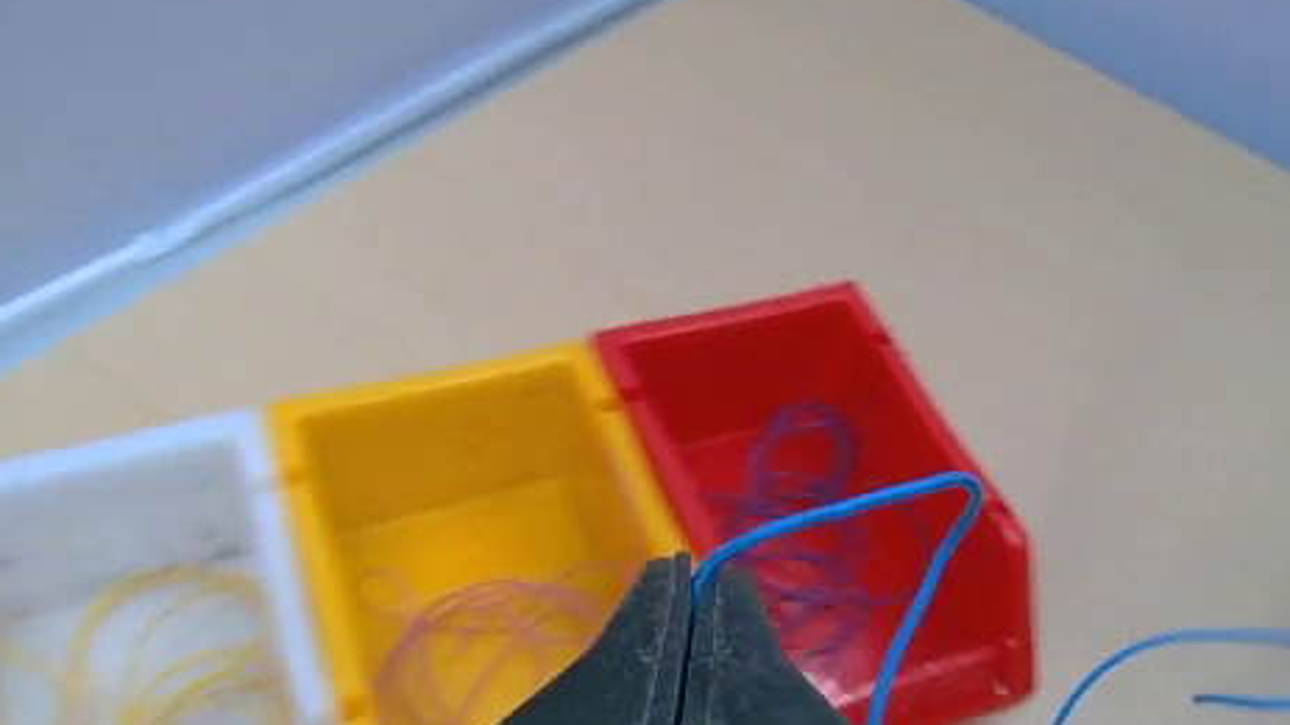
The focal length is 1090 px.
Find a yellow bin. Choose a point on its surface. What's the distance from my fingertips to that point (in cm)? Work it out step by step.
Where the fingertips would meet: at (700, 583), depth ≈ 14.9 cm
Yellow bin: at (477, 511), depth ≈ 45.4 cm
Ahead = object depth − fingertip depth = 45.4 − 14.9 = 30.5 cm
Right of the fingertips ≈ -10.5 cm
Down from the fingertips ≈ 0.3 cm
Straight-line distance = √(ahead² + right² + down²) = √(30.5² + (-10.5)² + 0.3²) = 32.3 cm
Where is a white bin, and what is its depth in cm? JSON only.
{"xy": [82, 614], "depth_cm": 39.2}
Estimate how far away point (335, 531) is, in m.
0.431
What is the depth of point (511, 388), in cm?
41.4
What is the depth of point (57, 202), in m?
0.482
